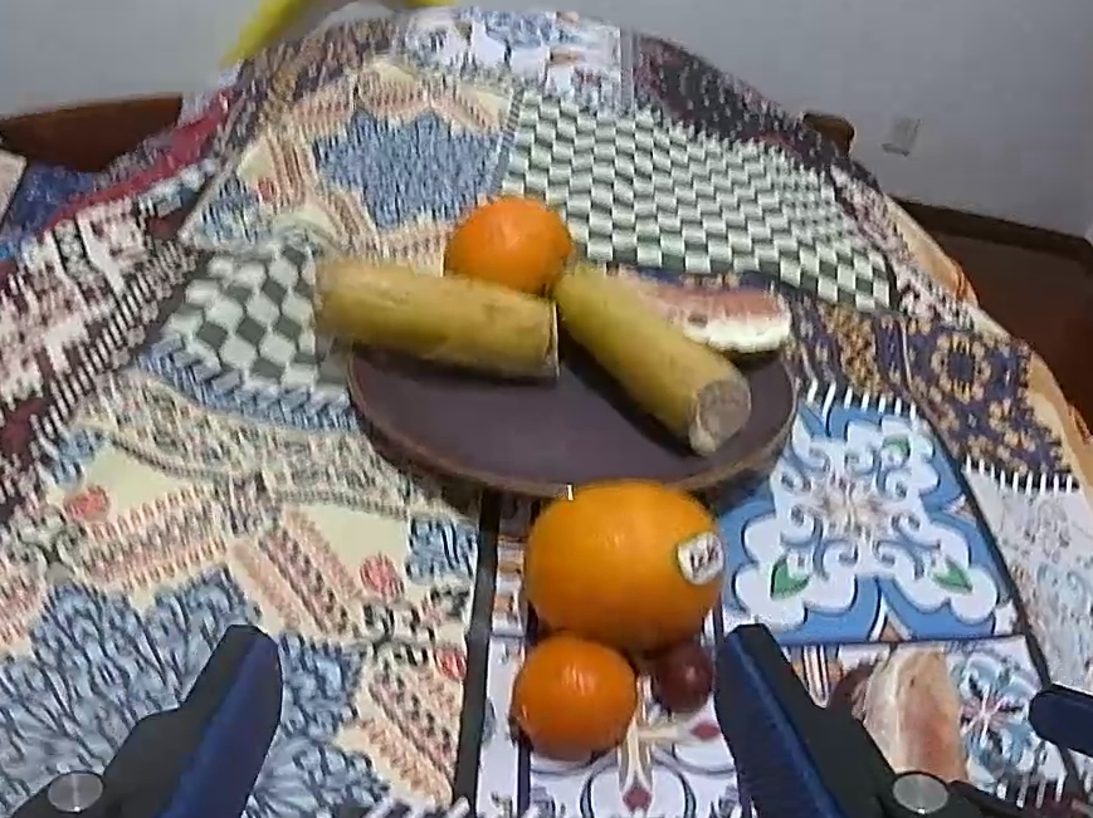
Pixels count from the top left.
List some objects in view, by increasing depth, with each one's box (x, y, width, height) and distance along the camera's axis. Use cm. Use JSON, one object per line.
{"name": "large orange fruit", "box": [511, 633, 127, 125], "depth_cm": 20.7}
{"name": "large orange fruit", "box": [523, 481, 200, 172], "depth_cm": 21.2}
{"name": "dark red grape", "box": [649, 641, 65, 74], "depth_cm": 22.7}
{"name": "dark round plate", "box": [348, 346, 447, 152], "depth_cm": 30.7}
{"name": "large orange fruit", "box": [443, 196, 129, 98], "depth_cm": 34.4}

